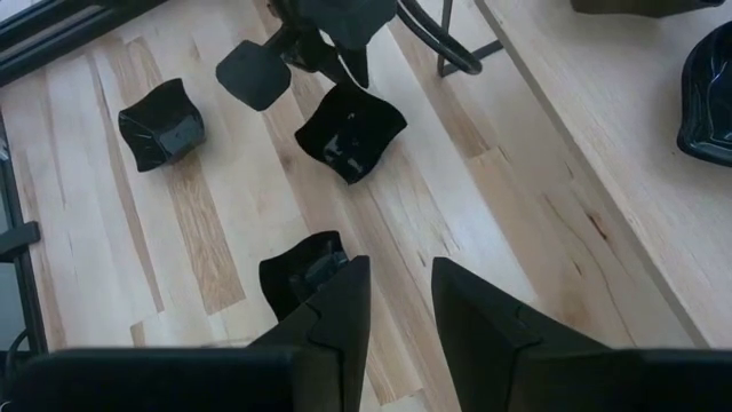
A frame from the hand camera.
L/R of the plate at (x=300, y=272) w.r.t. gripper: Left.
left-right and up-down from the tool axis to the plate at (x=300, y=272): Left by 3.1 in; down by 5.1 in.
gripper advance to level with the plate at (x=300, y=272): 8.8 in.
